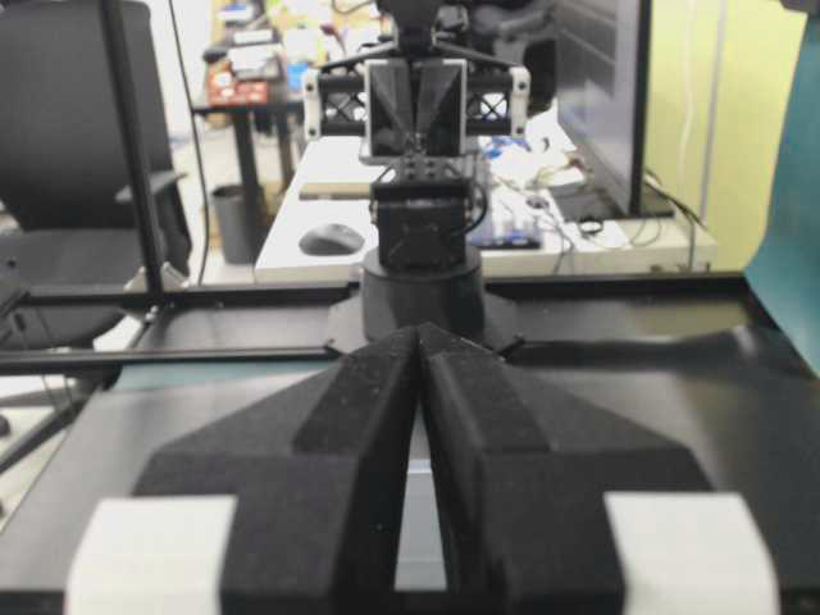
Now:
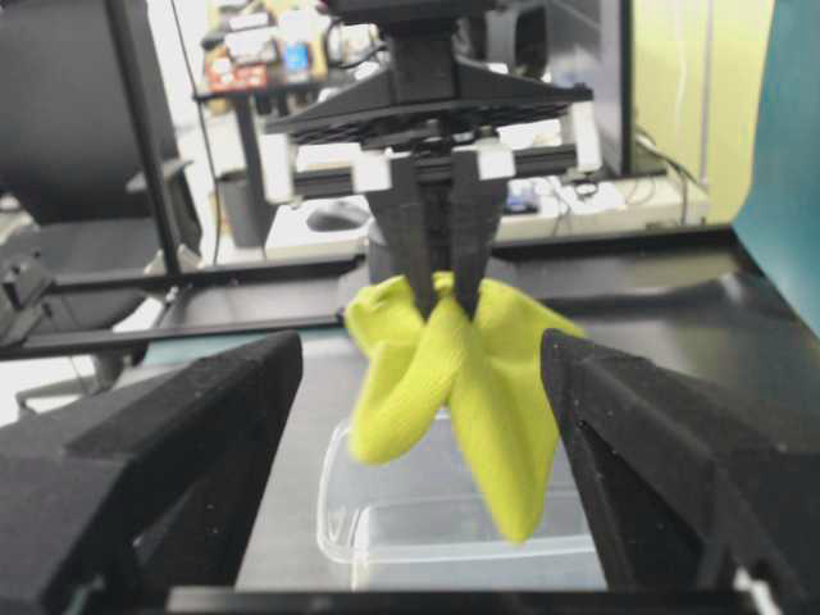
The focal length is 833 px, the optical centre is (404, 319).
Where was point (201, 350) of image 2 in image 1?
[179, 376]
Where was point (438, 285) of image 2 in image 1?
moved
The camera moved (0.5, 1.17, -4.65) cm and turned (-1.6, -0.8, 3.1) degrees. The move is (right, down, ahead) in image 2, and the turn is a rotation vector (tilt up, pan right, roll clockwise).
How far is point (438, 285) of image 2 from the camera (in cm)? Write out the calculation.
In image 1: it moved, so can't triangulate
Depth by eye ≈ 34.6 cm
